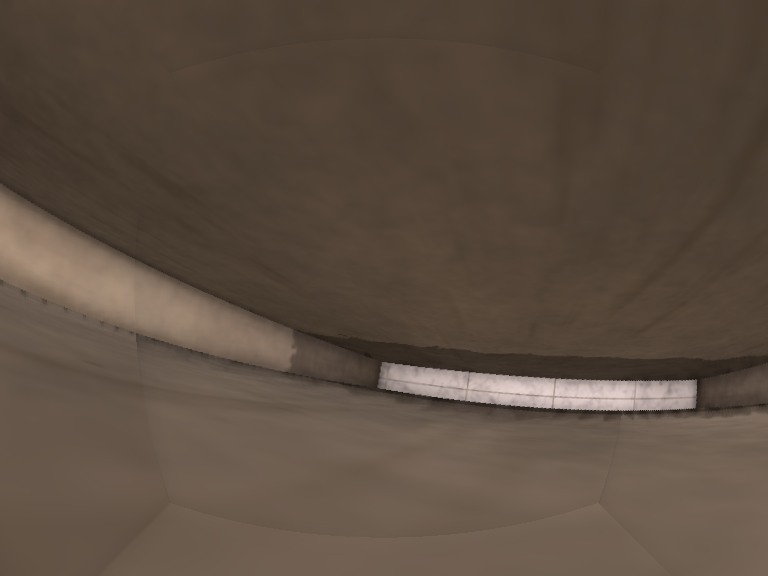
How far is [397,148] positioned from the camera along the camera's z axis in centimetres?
11.4

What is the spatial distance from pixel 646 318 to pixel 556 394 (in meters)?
0.797

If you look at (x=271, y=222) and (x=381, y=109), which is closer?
(x=381, y=109)

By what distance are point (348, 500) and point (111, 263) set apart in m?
0.474

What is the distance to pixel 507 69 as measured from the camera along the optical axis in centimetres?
7.1

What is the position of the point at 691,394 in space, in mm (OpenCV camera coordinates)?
(1058, 366, 682)

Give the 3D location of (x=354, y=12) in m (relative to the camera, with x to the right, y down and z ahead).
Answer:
(-0.008, -0.073, 0.061)

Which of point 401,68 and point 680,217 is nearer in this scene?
point 401,68

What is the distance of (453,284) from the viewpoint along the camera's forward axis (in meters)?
0.248

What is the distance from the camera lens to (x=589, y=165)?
97 mm

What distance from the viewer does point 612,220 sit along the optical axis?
123 mm

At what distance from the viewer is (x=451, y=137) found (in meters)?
0.103

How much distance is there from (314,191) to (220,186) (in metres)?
0.058

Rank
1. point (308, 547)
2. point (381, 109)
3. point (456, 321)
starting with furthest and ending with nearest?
point (456, 321) > point (381, 109) > point (308, 547)

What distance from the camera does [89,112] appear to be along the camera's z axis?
3.62 inches

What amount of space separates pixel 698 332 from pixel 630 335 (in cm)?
9.6

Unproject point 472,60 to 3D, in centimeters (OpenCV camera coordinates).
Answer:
(2.5, -6.4, 7.1)

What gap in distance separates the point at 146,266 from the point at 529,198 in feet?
1.587

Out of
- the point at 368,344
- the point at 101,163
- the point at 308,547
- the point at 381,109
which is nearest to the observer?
the point at 308,547

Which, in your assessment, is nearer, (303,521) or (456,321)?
(303,521)

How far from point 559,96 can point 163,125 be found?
159 millimetres

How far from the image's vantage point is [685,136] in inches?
2.54

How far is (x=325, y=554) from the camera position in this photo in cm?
1.8
